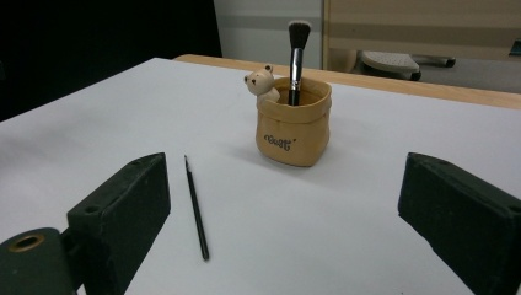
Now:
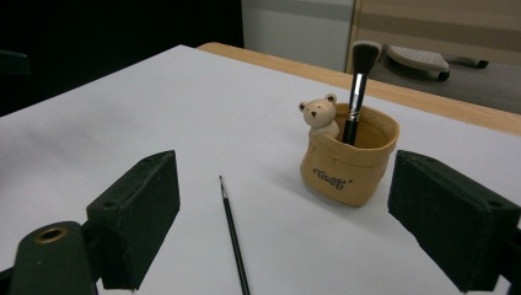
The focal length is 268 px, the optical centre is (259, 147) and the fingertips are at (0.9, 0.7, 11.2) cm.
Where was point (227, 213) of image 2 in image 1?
[190, 184]
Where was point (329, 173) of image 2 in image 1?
[276, 136]
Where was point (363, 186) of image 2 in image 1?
[307, 144]
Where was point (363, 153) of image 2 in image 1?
[298, 110]
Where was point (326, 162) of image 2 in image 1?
[272, 126]
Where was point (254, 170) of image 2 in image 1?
[216, 148]
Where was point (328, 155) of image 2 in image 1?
[272, 118]
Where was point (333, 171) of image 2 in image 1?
[279, 133]
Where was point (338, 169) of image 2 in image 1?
[282, 129]
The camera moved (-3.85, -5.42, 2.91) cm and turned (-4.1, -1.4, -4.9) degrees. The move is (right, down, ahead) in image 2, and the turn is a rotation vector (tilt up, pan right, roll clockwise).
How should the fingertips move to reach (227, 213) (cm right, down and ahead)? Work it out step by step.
Same point in image 1: (190, 184)
Lens distortion: small
Without the rotation = (190, 184) rotated by (4.1, 1.4, 4.9) degrees = (195, 159)
Parallax in y = 159 - 213 = -54 px
Pixels from centre = 159 - 147 = 12 px
Depth = (focal length · move down - pixels from centre · move ahead) / parallax = (268 · (-5.42) - 12 · 2.91) / (-54) = (-1452.56 - 34.92) / (-54) = -1487.48 / (-54) = 27.5 cm
Right of the camera = (x - centre x) · depth / focal length = (227 - 259) · 27.5 / 268 = -3.3 cm
Down from the camera = (y - centre y) · depth / focal length = (213 - 147) · 27.5 / 268 = 6.8 cm
From the fingertips = (right, down, depth) - fingertips = (-3.3, 6.8, 27.5) - (0.9, 0.7, 11.2) = (-4.2, 6.1, 16.3) cm
Between the fingers? no
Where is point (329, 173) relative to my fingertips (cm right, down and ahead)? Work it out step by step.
Same point in image 1: (276, 136)
Lens distortion: small
Without the rotation = (276, 136) rotated by (4.1, 1.4, 4.9) degrees = (284, 118)
Parallax in y = 118 - 173 = -55 px
Pixels from centre = 118 - 147 = -29 px
Depth = (focal length · move down - pixels from centre · move ahead) / parallax = (268 · (-5.42) - (-29) · 2.91) / (-55) = (-1452.56 - (-84.39)) / (-55) = -1368.17 / (-55) = 24.9 cm
Right of the camera = (x - centre x) · depth / focal length = (329 - 259) · 24.9 / 268 = 6.5 cm
Down from the camera = (y - centre y) · depth / focal length = (173 - 147) · 24.9 / 268 = 2.4 cm
From the fingertips = (right, down, depth) - fingertips = (6.5, 2.4, 24.9) - (0.9, 0.7, 11.2) = (5.6, 1.7, 13.7) cm
Between the fingers? no
